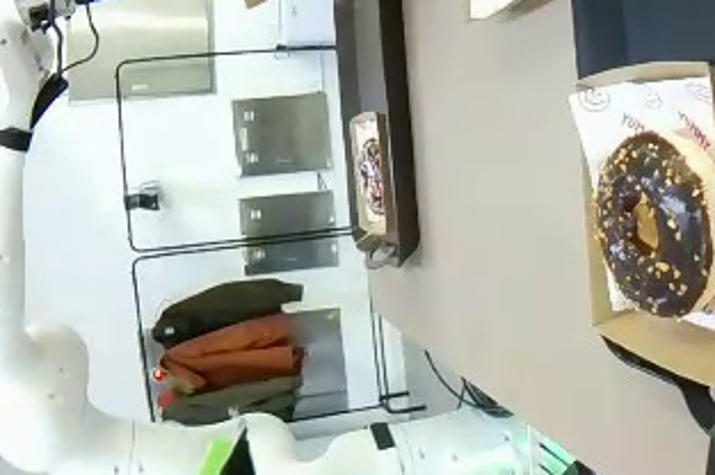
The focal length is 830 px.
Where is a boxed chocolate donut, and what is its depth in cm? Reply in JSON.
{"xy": [668, 129], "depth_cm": 38.9}
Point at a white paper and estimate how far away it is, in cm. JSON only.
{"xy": [611, 113], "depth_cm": 43.1}
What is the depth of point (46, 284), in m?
4.021
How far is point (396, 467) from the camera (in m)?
1.070
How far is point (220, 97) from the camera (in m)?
4.344
